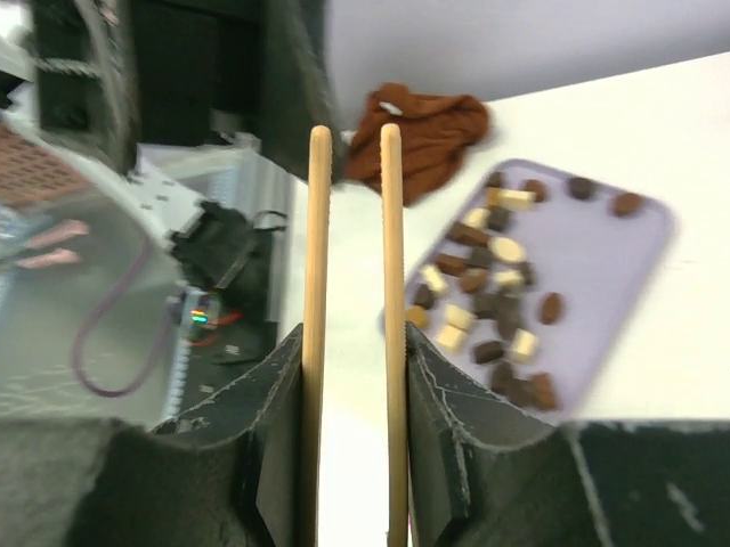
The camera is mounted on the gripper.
From where the picture was taken, the spot at pixel (330,276) is about 62.4 centimeters away.
Given the spot at pixel (219,223) and the spot at pixel (281,184), the farther one from the lens is the spot at pixel (281,184).
In terms of distance to the camera, between the spot at pixel (703,140) and the spot at pixel (459,390) the larger belongs to the spot at pixel (703,140).
From the look of it, the spot at pixel (445,284) is 55.6 centimeters from the camera.
The range from the camera to the spot at pixel (603,244) is 55.3 centimeters.
A string stretched from the spot at pixel (603,244) to the spot at pixel (459,390) would measure 52.8 centimeters.
